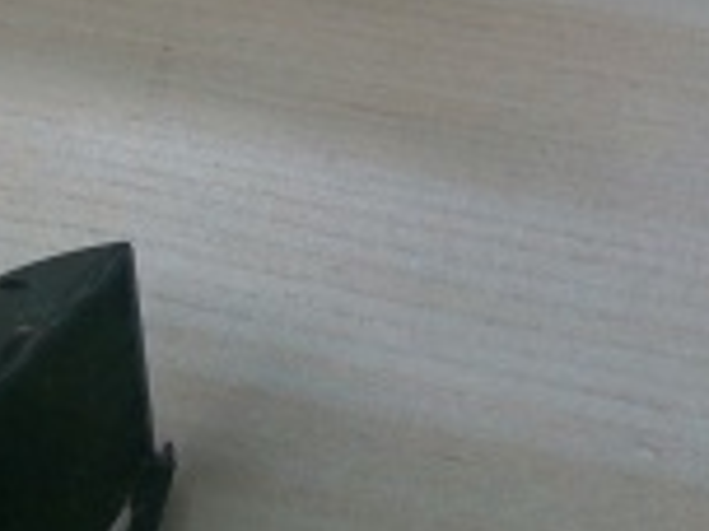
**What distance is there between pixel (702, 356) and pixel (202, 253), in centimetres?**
5.6 cm

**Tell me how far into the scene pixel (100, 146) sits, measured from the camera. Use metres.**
0.126 m

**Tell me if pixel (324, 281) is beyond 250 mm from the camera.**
No

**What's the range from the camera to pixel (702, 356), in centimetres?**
10.1 cm

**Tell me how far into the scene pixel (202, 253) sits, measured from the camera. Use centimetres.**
11.7 cm

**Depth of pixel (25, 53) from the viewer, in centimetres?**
13.4 cm

